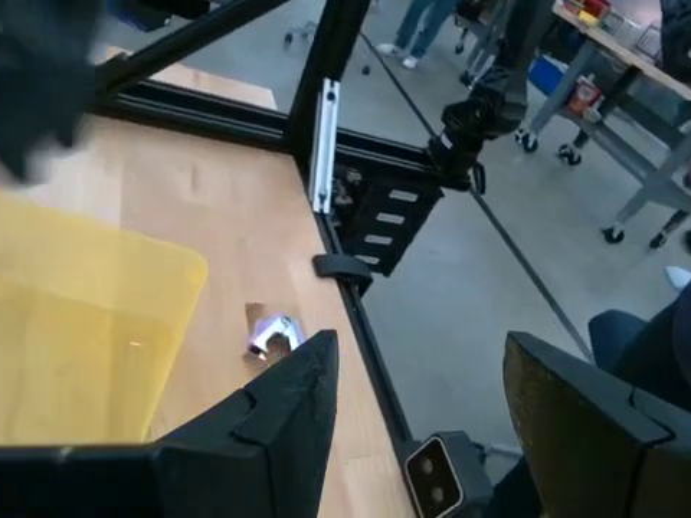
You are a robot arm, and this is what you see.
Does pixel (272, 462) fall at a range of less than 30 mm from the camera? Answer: no
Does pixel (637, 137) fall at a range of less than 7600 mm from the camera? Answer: yes
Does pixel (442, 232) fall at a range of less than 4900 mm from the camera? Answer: yes
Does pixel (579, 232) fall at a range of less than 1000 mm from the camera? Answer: no
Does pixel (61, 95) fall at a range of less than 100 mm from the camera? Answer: no
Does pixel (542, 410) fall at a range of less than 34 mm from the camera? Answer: no
